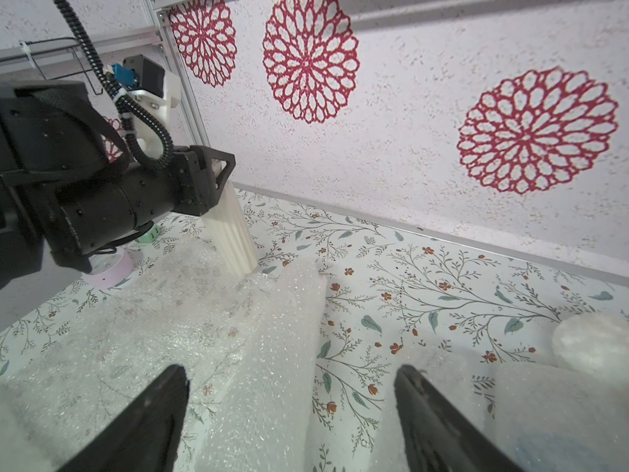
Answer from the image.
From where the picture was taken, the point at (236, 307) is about 43.5 centimeters away.
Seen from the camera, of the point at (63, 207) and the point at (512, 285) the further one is the point at (512, 285).
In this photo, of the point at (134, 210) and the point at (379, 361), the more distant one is the point at (379, 361).
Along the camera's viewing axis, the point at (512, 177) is 45.6 centimeters out.
